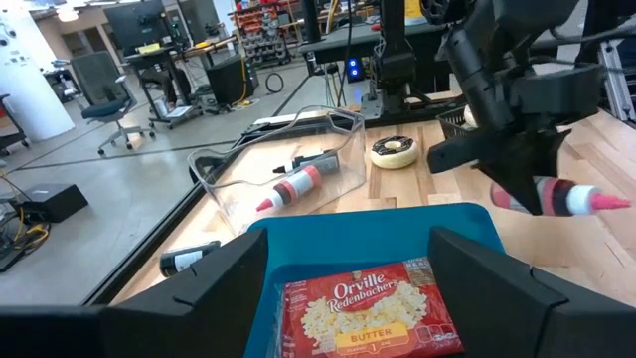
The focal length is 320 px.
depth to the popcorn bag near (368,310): 29.9 centimeters
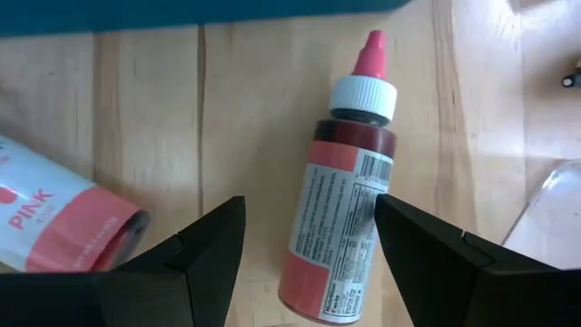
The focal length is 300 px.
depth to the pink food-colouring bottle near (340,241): 10.7 centimeters
